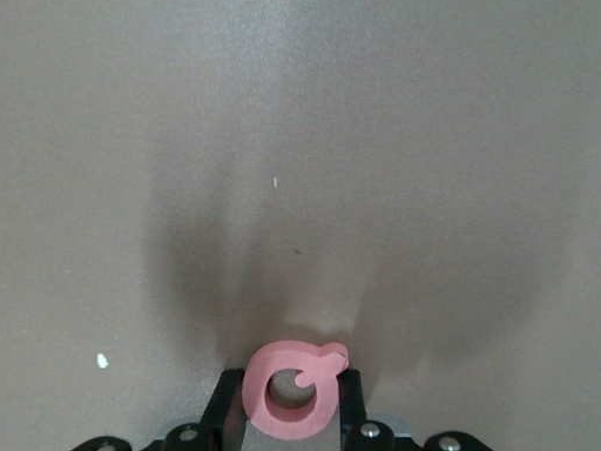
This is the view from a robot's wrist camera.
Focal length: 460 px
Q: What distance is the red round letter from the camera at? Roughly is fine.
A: about 0.16 m
